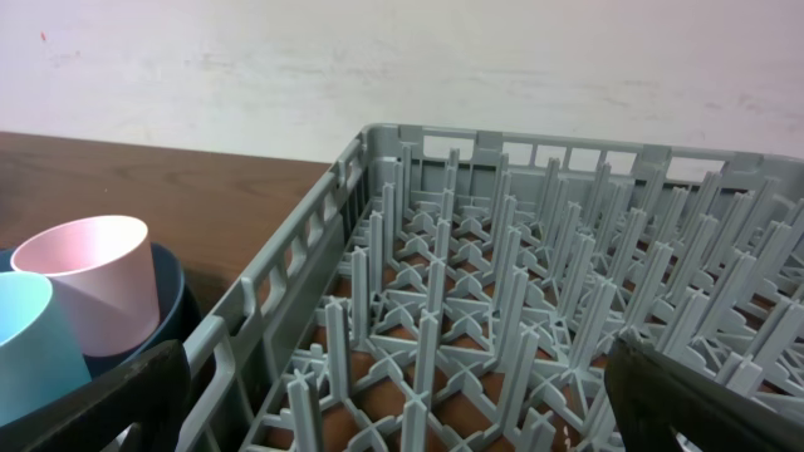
The pink cup at 91,252, left of the hand or right of it?
Left

How much does the wrist need to advance for the fingertips to be even with the pink cup at 91,252? Report lengths in millimetres. No need to be exact. Write numbers in words.
One hundred eighty millimetres

